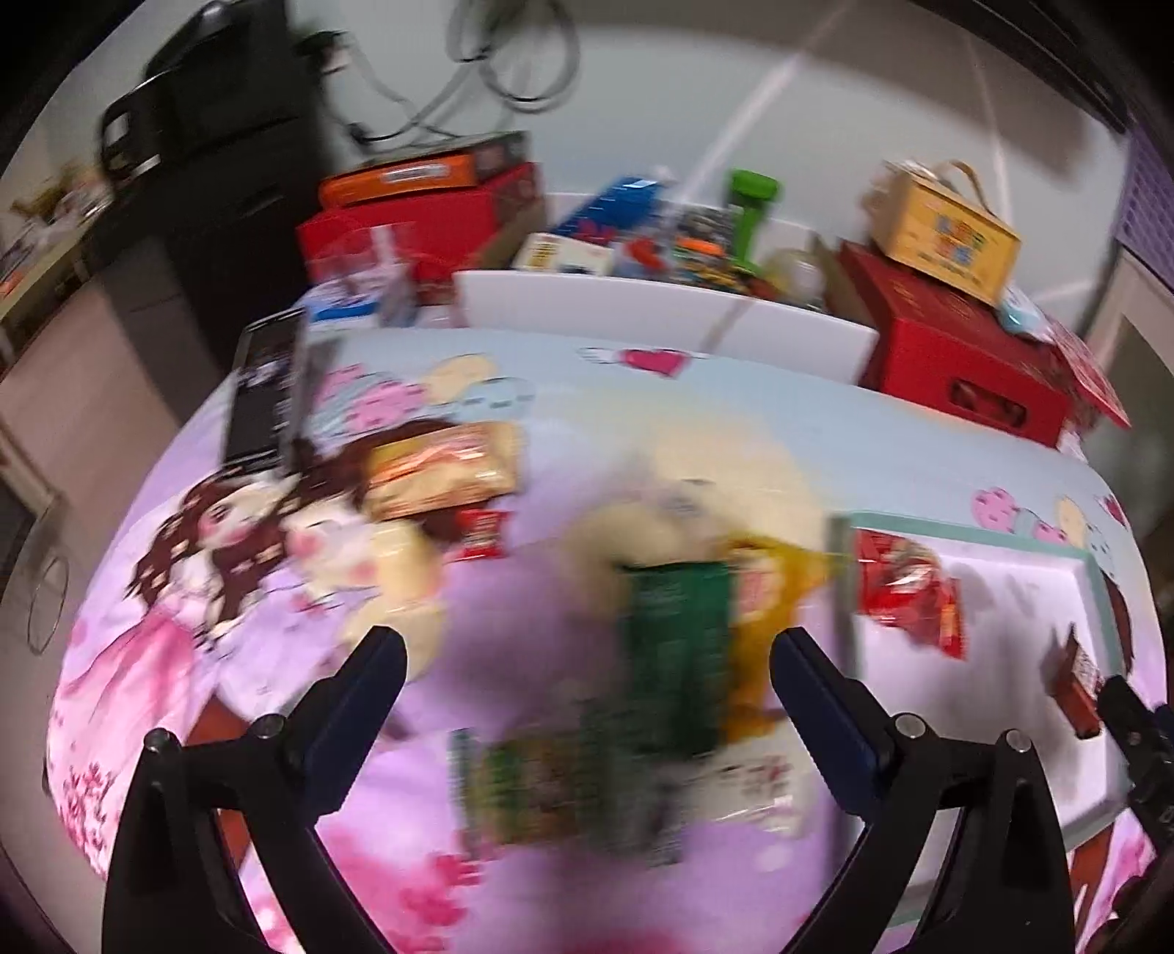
which of the yellow packet near 763,609 and the cartoon-print tablecloth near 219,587 does the camera see from farther away
the cartoon-print tablecloth
Tell me how wide the tan packet near 439,470 is.
approx. 1.8 inches
Looking at this photo, what's the depth of the tan packet near 439,470?
approx. 9.7 inches
Find the distance between the green packet near 676,646 and the camera.
approx. 6.2 inches
